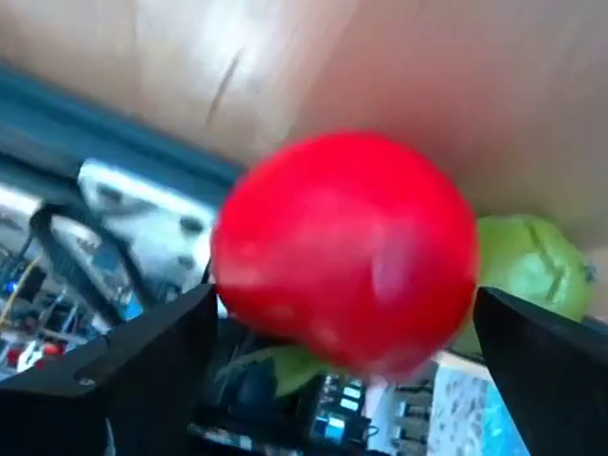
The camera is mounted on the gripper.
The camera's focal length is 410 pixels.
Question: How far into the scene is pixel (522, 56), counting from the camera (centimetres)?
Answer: 8.7 cm

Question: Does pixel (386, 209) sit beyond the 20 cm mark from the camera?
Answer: No

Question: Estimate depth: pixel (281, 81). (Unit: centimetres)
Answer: 11.4 cm

